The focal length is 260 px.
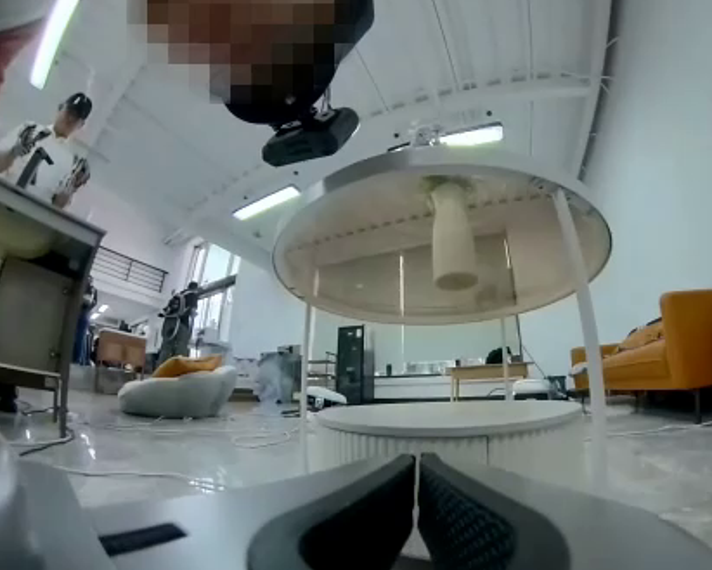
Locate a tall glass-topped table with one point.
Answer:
[440,246]

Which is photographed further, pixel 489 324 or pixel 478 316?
pixel 489 324

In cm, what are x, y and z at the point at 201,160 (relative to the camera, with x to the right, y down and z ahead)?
(-199.5, -159.8, 318.7)

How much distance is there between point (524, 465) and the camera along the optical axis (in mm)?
184

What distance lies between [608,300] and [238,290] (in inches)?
260.88

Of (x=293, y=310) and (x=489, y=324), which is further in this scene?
(x=293, y=310)

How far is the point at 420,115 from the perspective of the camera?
90.54 inches

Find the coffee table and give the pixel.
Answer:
(451,421)

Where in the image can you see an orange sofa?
[699,330]

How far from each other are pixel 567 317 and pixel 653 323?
160.4 centimetres

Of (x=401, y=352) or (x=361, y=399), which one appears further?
(x=401, y=352)

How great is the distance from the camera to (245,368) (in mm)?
4384

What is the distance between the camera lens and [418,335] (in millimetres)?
3708

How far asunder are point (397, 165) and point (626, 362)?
5.022 feet

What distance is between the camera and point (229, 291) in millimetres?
6448

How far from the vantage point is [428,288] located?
0.513 metres

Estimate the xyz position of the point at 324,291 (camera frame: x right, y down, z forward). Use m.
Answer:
(-0.063, 0.013, 0.539)

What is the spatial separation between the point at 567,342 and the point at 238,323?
599.9 cm

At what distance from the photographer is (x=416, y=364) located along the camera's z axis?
356.4 cm

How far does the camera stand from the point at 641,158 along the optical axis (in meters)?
1.199
